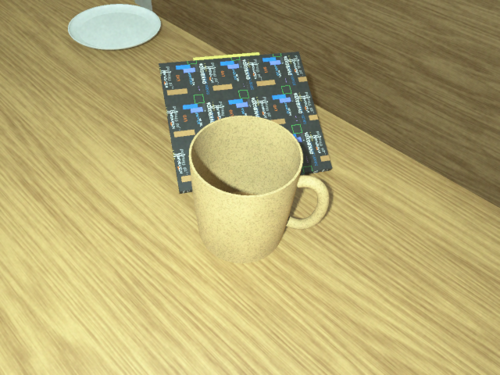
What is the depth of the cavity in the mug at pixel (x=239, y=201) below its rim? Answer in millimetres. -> 100
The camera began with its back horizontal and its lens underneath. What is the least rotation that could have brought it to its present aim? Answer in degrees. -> 40
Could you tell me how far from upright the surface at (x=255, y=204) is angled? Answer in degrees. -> 0
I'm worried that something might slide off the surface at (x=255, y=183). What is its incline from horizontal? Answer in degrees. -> 87
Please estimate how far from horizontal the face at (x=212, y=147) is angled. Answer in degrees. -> 90
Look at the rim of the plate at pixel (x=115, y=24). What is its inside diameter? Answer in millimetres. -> 138
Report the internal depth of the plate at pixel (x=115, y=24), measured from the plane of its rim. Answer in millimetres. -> 8
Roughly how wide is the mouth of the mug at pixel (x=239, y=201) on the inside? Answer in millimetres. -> 86
